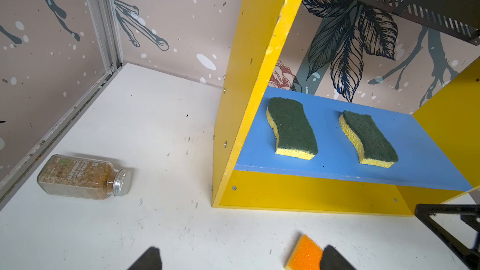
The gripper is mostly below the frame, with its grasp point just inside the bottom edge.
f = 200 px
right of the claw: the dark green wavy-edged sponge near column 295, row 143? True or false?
True.
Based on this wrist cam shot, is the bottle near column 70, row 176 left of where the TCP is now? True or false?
True.
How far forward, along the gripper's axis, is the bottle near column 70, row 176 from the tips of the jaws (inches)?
To be level with the bottle near column 70, row 176, the gripper must still advance 7.4 inches.
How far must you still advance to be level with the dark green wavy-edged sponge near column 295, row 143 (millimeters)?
Looking down the gripper's axis, the fingertips are behind the dark green wavy-edged sponge near column 295, row 143 by 209 millimeters.
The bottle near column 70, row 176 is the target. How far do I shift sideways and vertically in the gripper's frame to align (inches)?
The in-plane displacement from the gripper axis to the bottle near column 70, row 176 amounts to 10.1 inches left and 3.6 inches down.
